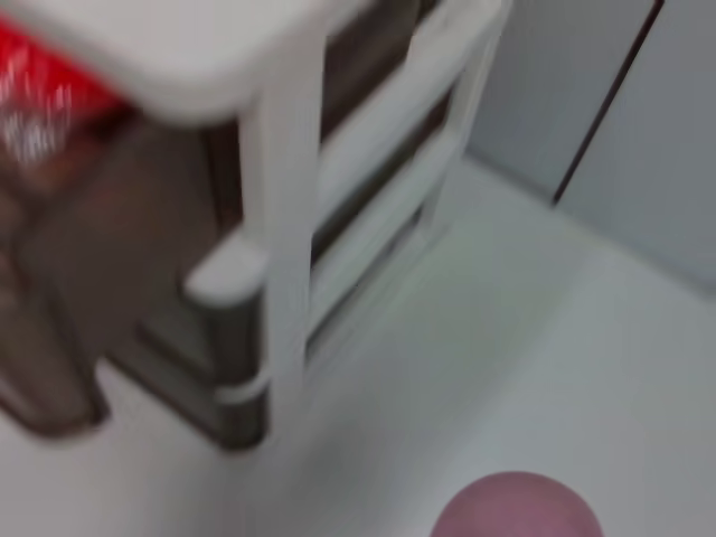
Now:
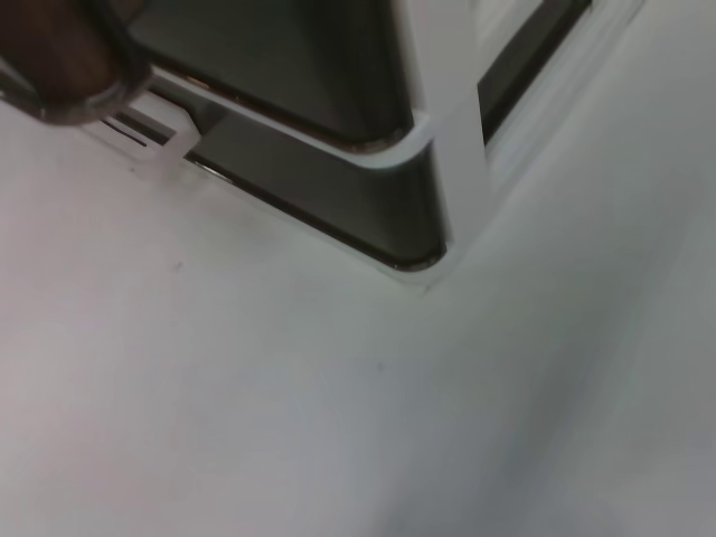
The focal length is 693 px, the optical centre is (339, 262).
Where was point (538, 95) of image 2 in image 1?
[339, 328]
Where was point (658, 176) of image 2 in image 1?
[412, 401]
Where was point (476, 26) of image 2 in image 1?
[302, 323]
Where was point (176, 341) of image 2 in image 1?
[16, 503]
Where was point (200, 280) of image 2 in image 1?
[46, 448]
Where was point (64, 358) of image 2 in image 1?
out of view
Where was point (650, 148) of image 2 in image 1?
[409, 379]
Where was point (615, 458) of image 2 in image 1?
out of view
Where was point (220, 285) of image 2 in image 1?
[64, 455]
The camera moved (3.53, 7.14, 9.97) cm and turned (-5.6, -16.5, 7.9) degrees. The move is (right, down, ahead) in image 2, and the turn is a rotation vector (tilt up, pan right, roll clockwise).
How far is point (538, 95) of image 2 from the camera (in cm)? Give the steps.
In image 1: (339, 328)
Lens distortion: small
With the camera's turn undone = (339, 328) rotated by (5.6, 16.5, -7.9) degrees = (548, 246)
Shift in y = 246 − 95 = 151 px
Pixels from centre = 246 − 262 = -16 px
Depth = (focal length × move down − pixels from centre × move ahead) ÷ shift = (693 × 7.14 − (-16) × 9.97) ÷ 151 = (4948.02 − (-159.52)) ÷ 151 = 5107.54 ÷ 151 = 33.8 cm
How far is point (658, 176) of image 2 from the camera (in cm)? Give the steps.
In image 1: (412, 401)
Lens distortion: small
With the camera's turn undone = (412, 401) rotated by (5.6, 16.5, -7.9) degrees = (639, 313)
Shift in y = 313 − 176 = 137 px
Pixels from centre = 313 − 262 = 51 px
Depth = (focal length × move down − pixels from centre × move ahead) ÷ shift = (693 × 7.14 − 51 × 9.97) ÷ 137 = (4948.02 − 508.47) ÷ 137 = 4439.55 ÷ 137 = 32.4 cm
